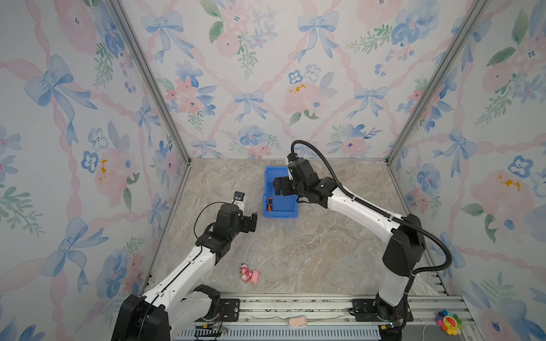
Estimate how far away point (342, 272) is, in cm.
84.4
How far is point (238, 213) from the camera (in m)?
0.658
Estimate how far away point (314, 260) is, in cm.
87.5
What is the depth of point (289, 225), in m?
0.972
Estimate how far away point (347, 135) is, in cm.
113.6
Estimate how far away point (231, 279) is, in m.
0.826
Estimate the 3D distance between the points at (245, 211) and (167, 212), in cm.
40.4
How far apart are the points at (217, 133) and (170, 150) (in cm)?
25.5
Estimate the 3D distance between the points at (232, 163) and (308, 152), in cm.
44.0
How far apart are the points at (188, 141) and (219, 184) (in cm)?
30.5
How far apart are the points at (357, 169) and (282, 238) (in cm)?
59.1
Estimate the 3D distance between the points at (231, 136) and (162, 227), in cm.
56.6
